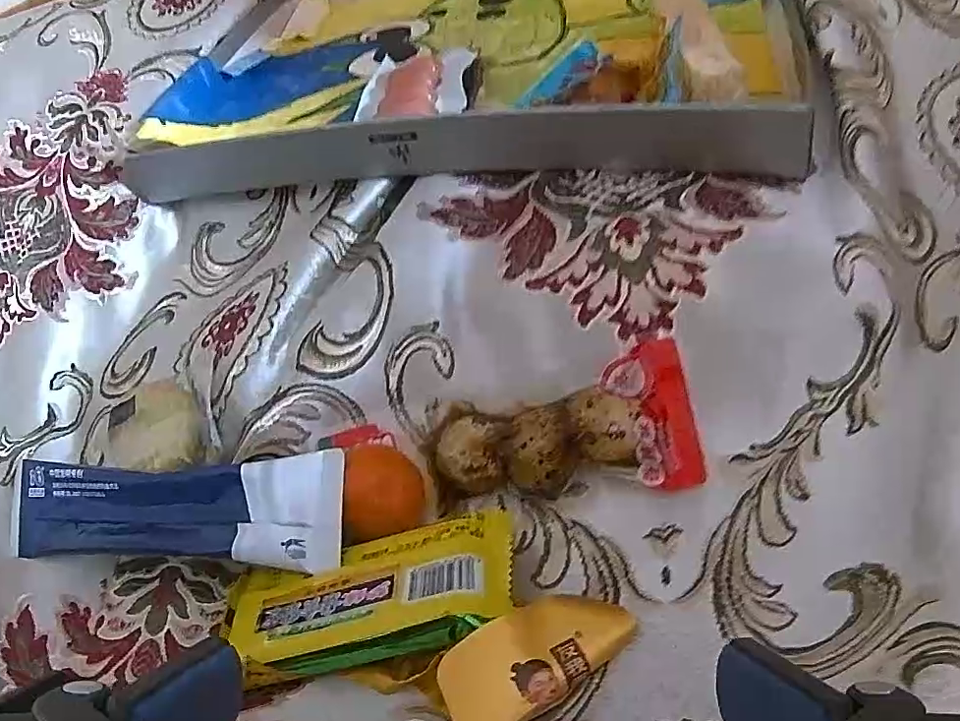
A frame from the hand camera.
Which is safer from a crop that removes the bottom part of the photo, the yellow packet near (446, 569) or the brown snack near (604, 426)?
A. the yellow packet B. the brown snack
B
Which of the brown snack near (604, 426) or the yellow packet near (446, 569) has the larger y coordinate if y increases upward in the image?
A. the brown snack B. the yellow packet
A
